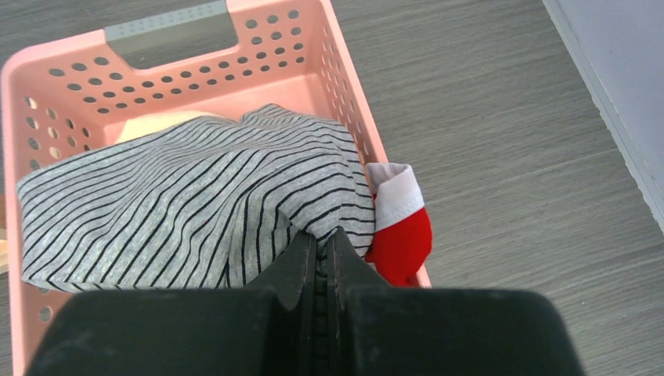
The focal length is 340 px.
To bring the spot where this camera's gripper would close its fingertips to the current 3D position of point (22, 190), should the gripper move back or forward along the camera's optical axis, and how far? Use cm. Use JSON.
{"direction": "forward", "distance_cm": 1.9}

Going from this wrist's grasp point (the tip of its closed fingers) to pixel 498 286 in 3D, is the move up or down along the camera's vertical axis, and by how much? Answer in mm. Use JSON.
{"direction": "down", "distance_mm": 53}

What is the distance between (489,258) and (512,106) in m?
0.134

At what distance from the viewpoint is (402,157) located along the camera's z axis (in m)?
0.281

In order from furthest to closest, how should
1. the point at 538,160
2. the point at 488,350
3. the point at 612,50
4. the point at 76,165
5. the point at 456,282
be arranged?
the point at 612,50 → the point at 538,160 → the point at 456,282 → the point at 76,165 → the point at 488,350

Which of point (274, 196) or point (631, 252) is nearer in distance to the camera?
point (274, 196)

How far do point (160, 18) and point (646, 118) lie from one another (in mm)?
391

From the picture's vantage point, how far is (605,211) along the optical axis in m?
0.269

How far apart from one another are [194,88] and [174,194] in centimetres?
15.1

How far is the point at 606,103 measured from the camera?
29.9cm

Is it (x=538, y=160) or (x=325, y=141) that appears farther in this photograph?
(x=538, y=160)

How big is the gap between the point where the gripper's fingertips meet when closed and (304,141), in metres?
0.043

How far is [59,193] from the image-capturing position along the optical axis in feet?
0.547

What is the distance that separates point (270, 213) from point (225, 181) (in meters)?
0.028

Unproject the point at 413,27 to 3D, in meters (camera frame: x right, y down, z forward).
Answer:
(0.080, -0.153, 0.314)

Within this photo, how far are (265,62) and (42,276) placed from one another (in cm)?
20.0

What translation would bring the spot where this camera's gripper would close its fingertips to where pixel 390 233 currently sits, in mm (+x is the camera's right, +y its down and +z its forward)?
(31, 1, 4)

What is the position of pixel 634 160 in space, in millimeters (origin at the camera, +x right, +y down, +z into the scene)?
(260, -27, 284)

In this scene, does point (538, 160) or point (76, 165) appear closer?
point (76, 165)

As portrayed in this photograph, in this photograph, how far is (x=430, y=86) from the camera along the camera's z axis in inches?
11.73

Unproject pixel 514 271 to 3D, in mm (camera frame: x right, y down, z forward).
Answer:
(143, 61, 257)

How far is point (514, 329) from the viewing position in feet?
0.104

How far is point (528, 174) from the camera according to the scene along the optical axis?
0.909 feet

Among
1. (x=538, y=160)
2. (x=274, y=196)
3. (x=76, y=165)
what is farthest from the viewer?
(x=538, y=160)

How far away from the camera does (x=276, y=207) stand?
0.451 feet

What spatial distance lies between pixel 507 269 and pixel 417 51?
201 mm

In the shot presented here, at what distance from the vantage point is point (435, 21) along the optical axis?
31.6 cm
